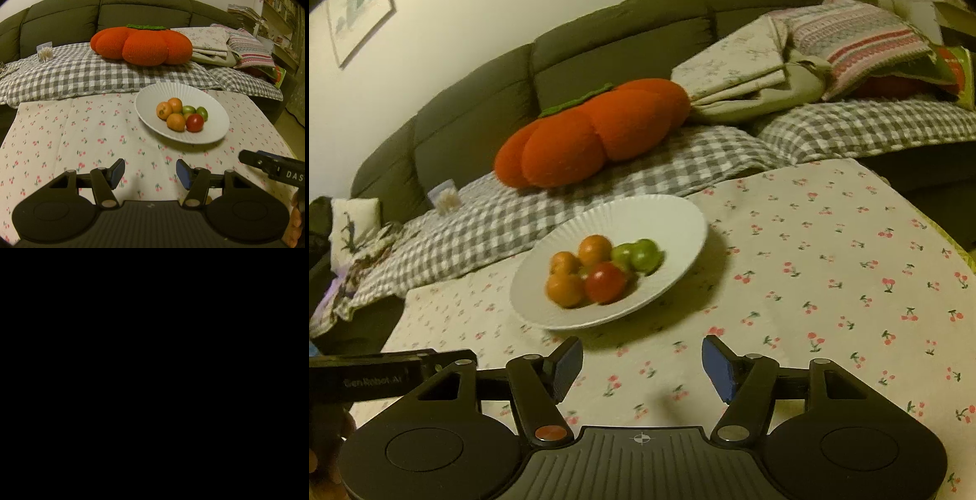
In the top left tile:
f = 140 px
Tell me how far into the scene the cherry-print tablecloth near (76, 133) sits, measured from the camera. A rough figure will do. 26 cm
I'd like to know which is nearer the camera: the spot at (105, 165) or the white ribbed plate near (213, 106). the spot at (105, 165)
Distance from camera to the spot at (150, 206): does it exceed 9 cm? no
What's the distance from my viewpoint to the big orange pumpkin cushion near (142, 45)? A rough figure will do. 33 cm
